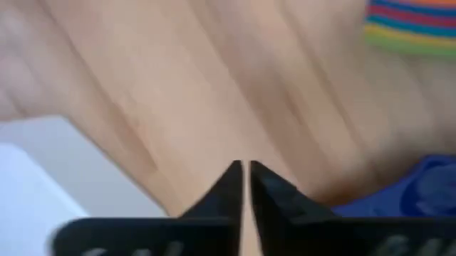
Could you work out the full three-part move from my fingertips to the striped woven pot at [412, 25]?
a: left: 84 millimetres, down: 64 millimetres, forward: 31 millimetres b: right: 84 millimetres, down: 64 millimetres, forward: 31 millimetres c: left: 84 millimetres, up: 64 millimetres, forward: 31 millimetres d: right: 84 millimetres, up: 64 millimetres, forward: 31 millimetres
d
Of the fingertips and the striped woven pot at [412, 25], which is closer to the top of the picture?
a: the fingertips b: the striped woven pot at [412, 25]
b
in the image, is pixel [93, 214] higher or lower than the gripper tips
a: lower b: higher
a
